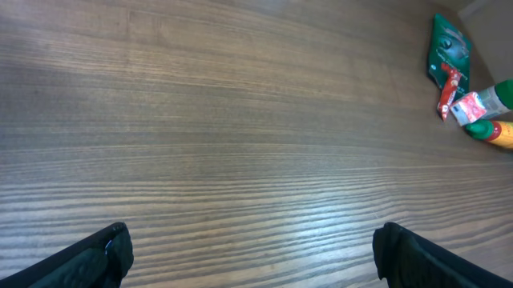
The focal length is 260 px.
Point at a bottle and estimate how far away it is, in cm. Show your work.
Pixel: (492, 131)
Opposite edges: (488, 141), (490, 121)
Apparent size = sqrt((490 - 488)**2 + (141 - 121)**2) = 20 px
Physical size ~ 4.2 cm
Depth = focal length * physical size / apparent size = 260 * 4.2 / 20 = 54.6 cm
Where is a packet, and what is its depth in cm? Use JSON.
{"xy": [451, 46], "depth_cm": 67.4}
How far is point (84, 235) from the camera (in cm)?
22.5
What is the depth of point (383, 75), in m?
0.51
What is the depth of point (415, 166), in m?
0.45
